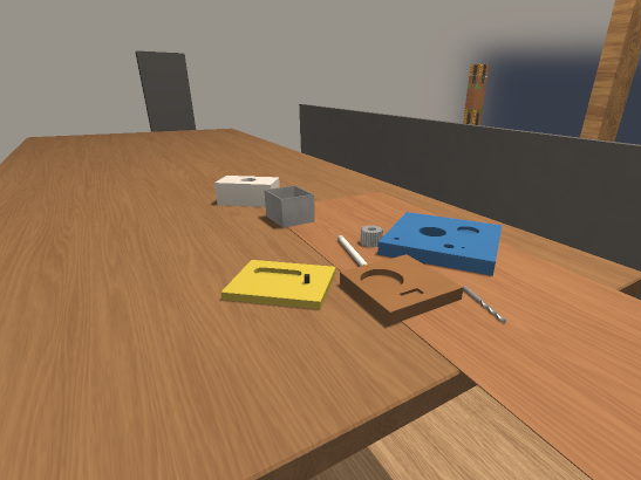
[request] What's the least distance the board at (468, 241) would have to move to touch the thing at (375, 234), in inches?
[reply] 0.2 inches
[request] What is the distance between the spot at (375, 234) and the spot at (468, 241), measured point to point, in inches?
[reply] 4.7 inches
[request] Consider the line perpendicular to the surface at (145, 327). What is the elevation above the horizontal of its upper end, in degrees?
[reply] 90 degrees
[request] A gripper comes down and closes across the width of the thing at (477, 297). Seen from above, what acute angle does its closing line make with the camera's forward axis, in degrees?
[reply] 76 degrees
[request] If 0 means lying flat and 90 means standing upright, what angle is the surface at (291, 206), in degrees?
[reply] 90 degrees
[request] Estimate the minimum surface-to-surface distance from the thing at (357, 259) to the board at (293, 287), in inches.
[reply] 1.2 inches
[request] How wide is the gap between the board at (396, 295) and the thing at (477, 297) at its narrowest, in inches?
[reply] 0.5 inches
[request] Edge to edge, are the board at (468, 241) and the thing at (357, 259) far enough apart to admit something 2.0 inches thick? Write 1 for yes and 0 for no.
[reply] 0
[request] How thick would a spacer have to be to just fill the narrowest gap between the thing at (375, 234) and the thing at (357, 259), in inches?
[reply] 0.8 inches
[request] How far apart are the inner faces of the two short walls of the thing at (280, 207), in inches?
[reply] 2.4 inches
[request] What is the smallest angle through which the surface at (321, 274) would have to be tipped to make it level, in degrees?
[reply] 0 degrees
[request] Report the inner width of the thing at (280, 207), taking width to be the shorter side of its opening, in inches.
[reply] 2.0 inches
